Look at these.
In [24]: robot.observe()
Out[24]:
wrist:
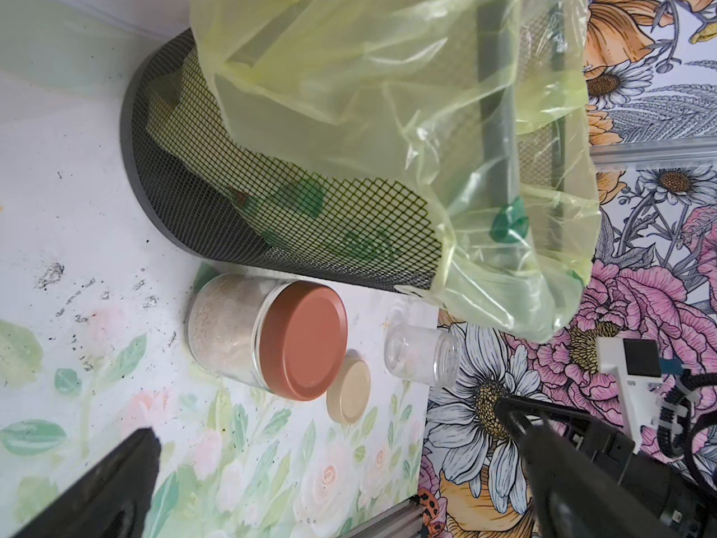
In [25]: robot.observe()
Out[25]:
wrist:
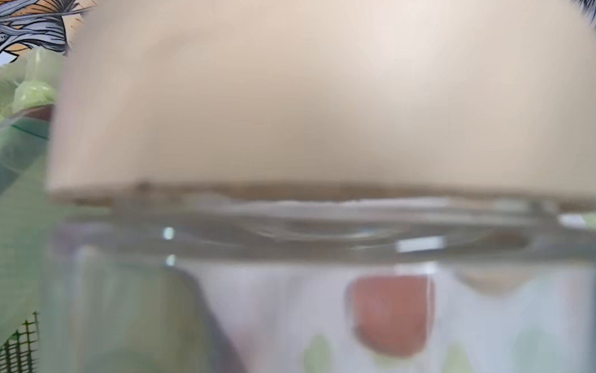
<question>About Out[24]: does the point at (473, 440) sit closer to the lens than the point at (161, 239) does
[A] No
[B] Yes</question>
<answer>A</answer>
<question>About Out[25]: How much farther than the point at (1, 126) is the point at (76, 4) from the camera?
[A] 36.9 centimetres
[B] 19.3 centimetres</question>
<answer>A</answer>
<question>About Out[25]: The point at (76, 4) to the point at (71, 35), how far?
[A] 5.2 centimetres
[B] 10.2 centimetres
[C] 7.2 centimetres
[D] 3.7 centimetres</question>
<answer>D</answer>
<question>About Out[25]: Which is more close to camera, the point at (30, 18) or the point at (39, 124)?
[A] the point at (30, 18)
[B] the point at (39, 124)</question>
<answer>B</answer>
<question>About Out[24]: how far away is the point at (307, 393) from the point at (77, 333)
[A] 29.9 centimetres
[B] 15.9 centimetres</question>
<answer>B</answer>
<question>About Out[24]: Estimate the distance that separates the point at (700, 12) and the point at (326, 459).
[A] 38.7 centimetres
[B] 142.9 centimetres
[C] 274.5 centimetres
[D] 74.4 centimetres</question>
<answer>D</answer>
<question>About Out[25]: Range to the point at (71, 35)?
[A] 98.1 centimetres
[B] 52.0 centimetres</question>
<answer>B</answer>
